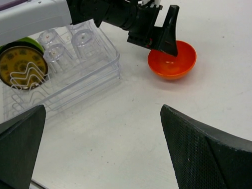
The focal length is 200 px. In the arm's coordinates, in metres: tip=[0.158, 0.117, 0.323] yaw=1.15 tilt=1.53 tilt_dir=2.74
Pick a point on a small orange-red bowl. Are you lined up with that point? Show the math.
Small orange-red bowl: pixel (173, 61)
Spot straight below the gripper: (155, 182)
Offset right in the image: about 0.090 m
Offset up in the image: about 0.272 m
Image right, in the arm's axes = (cos(yaw), sin(yaw)) = (cos(1.15), sin(1.15)) = (0.408, 0.913)
Image up, in the arm's axes = (-sin(yaw), cos(yaw)) = (-0.913, 0.408)
Move = offset right * image right + offset up * image up = 0.090 * (0.408, 0.913) + 0.272 * (-0.913, 0.408) = (-0.212, 0.193) m
New position = tip + move = (0.158, 0.117) + (-0.212, 0.193) = (-0.054, 0.310) m
Length of the move = sqrt((-0.212)^2 + 0.193^2) = 0.287 m
Lined up (within 0.02 m)? 0.287 >= 0.02, so no
